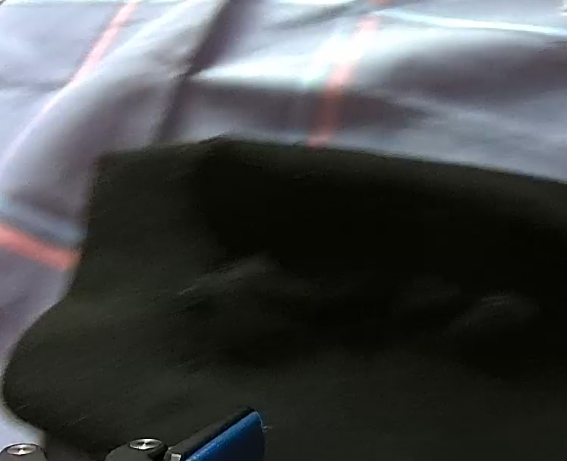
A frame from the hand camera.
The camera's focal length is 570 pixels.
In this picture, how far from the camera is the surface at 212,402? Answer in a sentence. Along the camera's viewing axis, the surface at 212,402 is 0.18 metres out.
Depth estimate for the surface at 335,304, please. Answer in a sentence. The camera sees the surface at 335,304 at a depth of 0.19 metres.
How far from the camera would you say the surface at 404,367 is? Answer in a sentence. The camera is separated from the surface at 404,367 by 0.19 metres.
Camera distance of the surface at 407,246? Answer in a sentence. Relative to the camera, the surface at 407,246 sits at a depth of 0.19 metres.
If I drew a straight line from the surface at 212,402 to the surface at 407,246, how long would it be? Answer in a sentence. The direct distance between the surface at 212,402 and the surface at 407,246 works out to 0.09 metres.
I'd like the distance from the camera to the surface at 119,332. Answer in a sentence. Along the camera's viewing axis, the surface at 119,332 is 0.20 metres out.
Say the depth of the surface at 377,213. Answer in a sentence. The surface at 377,213 sits 0.19 metres from the camera.
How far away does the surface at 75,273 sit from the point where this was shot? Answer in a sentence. The surface at 75,273 has a depth from the camera of 0.22 metres.
